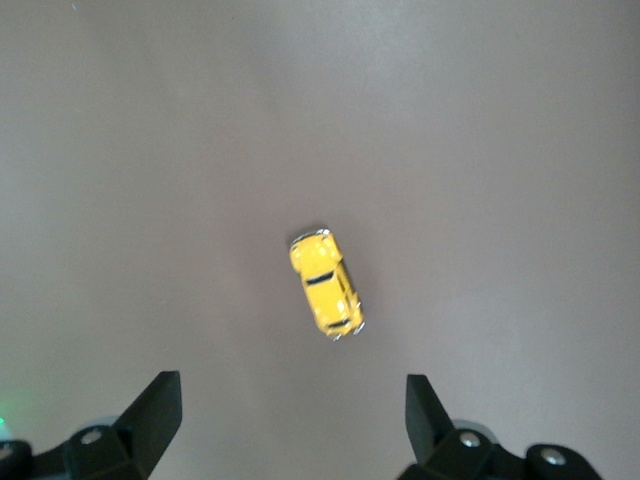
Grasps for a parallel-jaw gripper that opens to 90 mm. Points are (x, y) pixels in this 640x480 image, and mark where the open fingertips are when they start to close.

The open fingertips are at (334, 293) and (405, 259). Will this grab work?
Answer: No

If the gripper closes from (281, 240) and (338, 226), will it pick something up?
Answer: No

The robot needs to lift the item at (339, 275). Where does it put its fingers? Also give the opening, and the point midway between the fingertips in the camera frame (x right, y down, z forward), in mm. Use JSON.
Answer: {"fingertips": [[301, 295], [358, 276]], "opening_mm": 62, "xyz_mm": [7, 45, 391]}

